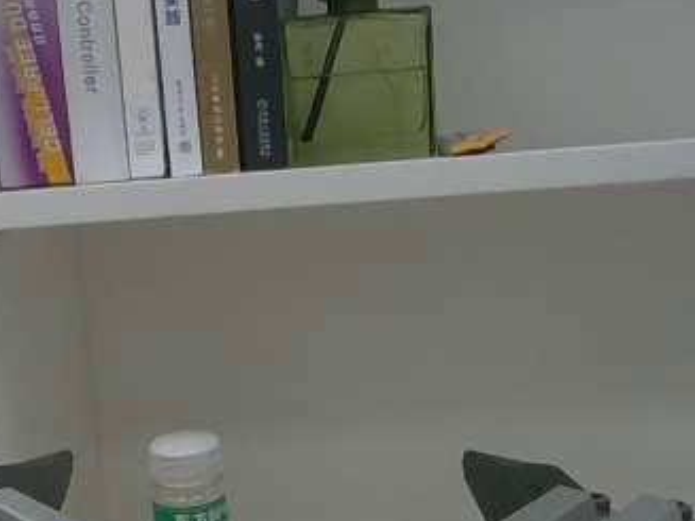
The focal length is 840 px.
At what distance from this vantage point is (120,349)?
0.642 metres

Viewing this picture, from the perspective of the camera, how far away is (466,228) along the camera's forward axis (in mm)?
658

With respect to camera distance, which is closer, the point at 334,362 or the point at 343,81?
the point at 343,81

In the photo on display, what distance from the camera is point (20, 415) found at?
1.488 ft

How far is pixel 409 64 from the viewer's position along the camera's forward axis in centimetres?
51.2

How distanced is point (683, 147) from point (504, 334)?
279 mm

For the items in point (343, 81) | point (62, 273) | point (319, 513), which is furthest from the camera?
point (319, 513)

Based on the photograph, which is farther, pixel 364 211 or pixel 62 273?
pixel 364 211

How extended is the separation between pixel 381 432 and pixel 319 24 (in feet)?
1.070

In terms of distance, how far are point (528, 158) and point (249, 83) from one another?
0.148 m

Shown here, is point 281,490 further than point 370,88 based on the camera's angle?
Yes

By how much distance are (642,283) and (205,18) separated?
1.343 feet

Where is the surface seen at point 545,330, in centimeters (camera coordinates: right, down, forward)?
(15.0, 5.4, 67.4)

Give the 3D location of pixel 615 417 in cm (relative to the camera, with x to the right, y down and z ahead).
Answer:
(20.7, 12.3, 68.8)

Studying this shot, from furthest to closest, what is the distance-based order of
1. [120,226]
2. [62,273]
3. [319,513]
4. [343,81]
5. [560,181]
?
1. [319,513]
2. [120,226]
3. [62,273]
4. [343,81]
5. [560,181]

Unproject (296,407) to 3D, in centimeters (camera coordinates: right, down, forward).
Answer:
(-4.1, 11.5, 66.2)

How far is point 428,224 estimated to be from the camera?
65.5 centimetres

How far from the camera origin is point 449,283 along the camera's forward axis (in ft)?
2.172

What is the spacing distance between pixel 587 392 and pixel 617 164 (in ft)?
1.025

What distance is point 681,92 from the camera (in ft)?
2.171

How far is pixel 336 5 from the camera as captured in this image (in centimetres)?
51.3

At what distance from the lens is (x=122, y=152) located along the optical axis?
448 millimetres

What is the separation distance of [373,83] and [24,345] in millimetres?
260
